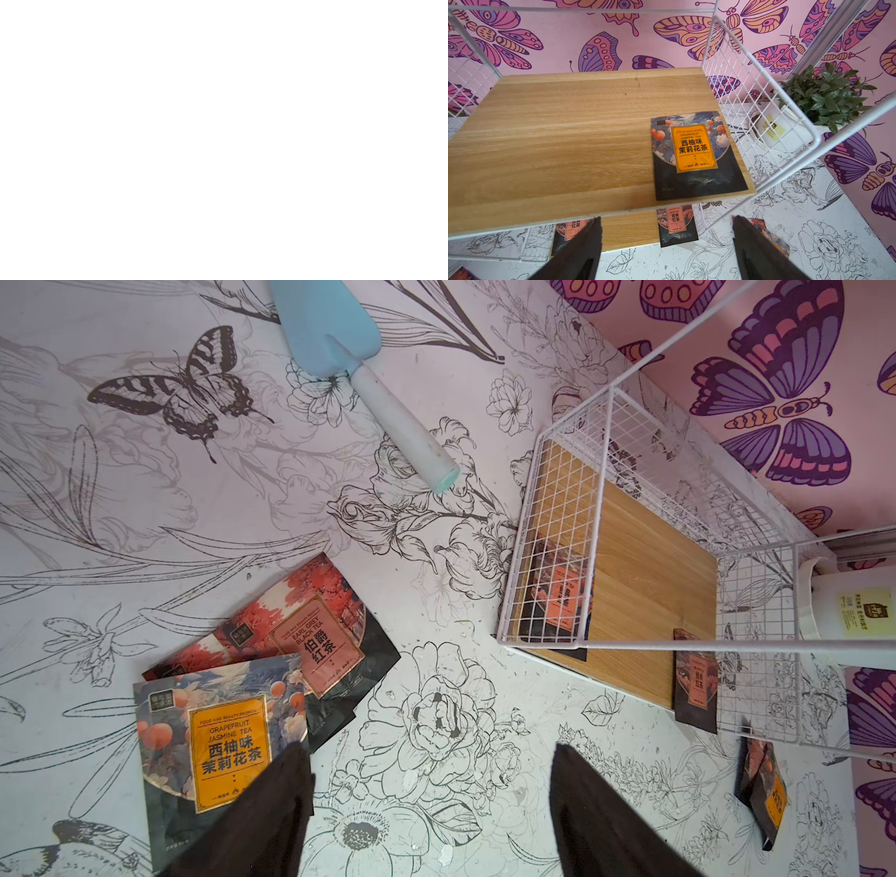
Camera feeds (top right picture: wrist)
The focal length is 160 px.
the green plant near x=826, y=97 left or right of hand: Right
fingertip approach offset of the orange-label tea bag near x=695, y=149: 2.9 inches
the orange-label tea bag near x=695, y=149 left-right offset from the gripper axis: Right: 1.0 inches
Tool tip up/down in camera frame to the green plant near x=826, y=97: Up
